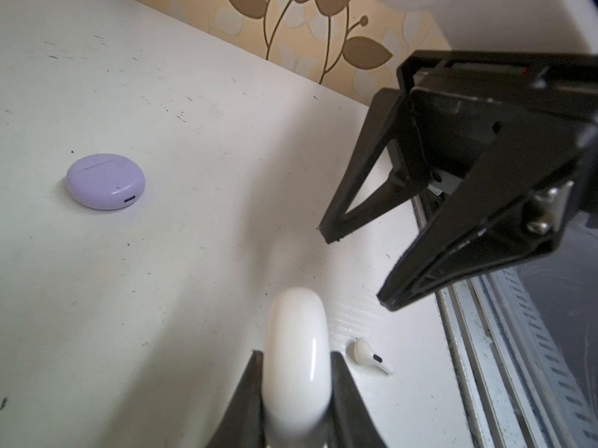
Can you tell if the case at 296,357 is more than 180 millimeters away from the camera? No.
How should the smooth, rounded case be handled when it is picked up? Grip it gently by its opposite sides so that it neither slips nor springs open.
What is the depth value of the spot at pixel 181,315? The range from the camera to the spot at pixel 181,315 is 161 millimeters.
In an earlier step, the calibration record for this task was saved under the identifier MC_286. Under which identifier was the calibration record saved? MC_286
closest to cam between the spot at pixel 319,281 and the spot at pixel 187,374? Comparing how far the spot at pixel 319,281 and the spot at pixel 187,374 are from the camera, the nearer is the spot at pixel 187,374.
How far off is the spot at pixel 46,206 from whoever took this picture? Looking through the camera, the spot at pixel 46,206 is about 178 millimeters away.
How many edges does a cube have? Twelve edges
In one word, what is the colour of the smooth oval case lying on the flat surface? Purple
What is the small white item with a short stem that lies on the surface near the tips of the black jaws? A wireless earbud
